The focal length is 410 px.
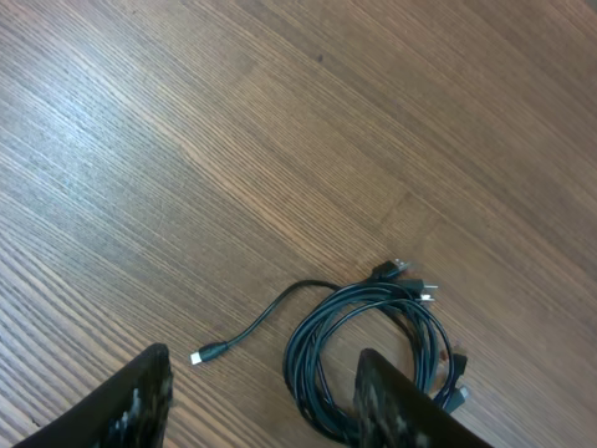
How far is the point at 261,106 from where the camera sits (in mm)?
323

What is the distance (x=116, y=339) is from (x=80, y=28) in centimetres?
23.3

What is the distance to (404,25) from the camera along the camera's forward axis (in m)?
0.368

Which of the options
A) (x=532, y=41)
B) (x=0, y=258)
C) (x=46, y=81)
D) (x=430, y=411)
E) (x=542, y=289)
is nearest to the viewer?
(x=430, y=411)

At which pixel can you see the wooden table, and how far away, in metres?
(56, 148), 0.278 metres

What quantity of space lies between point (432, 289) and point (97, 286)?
10.36 inches

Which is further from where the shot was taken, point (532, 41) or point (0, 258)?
point (532, 41)

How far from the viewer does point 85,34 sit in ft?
0.959

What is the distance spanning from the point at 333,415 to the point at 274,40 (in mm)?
302

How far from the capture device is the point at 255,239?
0.310 metres

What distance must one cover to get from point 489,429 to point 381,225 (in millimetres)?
193

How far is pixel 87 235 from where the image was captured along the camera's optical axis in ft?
0.909

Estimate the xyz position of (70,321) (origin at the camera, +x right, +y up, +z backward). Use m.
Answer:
(-0.159, -0.068, -0.268)

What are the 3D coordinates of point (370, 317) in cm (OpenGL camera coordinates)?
(5.6, -7.5, -32.8)

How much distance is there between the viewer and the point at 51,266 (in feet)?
0.881

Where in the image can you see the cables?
[360, 296]

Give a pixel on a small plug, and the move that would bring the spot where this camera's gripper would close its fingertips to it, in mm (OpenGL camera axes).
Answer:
(198,359), offset (-65, -64, -193)

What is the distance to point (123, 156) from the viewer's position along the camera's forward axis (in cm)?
29.0

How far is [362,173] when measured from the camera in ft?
1.117

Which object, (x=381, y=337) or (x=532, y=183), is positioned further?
(x=532, y=183)
